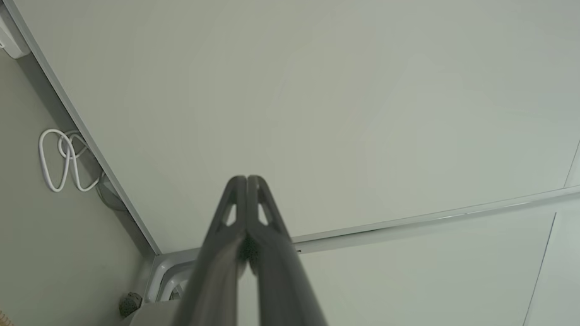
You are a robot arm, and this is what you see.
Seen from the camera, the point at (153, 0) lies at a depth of 0.57 meters.
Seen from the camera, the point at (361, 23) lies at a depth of 0.63 meters.
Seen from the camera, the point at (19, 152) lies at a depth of 0.58 meters.
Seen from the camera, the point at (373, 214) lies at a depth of 0.91 meters.
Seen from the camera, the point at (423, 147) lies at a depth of 0.80 meters.
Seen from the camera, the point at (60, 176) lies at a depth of 0.68 meters.
